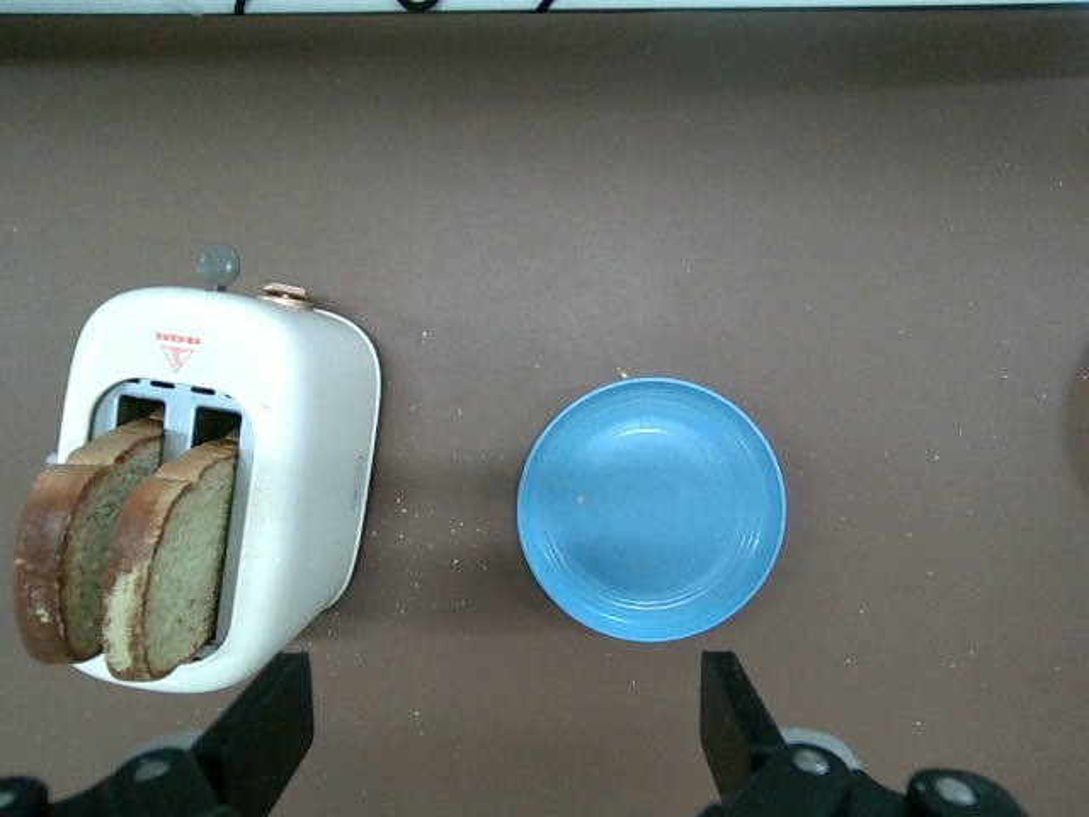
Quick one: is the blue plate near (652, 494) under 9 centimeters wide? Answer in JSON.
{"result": false}
